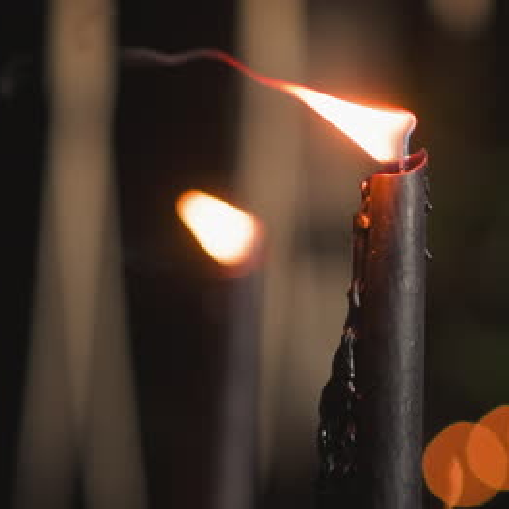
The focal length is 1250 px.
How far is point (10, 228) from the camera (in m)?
0.651
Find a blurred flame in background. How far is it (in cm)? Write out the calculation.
Position in the image: (218, 226)
Edges: (180, 197), (251, 253)
Apparent span = sqrt((251 - 180)^2 + (253 - 197)^2) = 90 px
Actual span ≈ 3.4 cm
Distance = focal length * actual span / apparent span = 1250 * 3.4 / 90 = 47.2 cm
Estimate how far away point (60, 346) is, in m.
0.660
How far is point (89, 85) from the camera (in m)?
0.650
